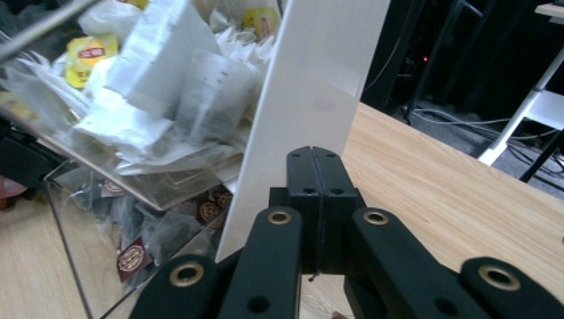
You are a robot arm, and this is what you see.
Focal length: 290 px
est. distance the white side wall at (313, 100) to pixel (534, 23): 203.0 centimetres
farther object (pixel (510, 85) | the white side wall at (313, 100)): Pixel (510, 85)
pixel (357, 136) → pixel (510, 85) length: 182.3 centimetres
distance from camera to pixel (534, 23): 152.2 centimetres
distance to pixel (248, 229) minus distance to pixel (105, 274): -6.2 centimetres
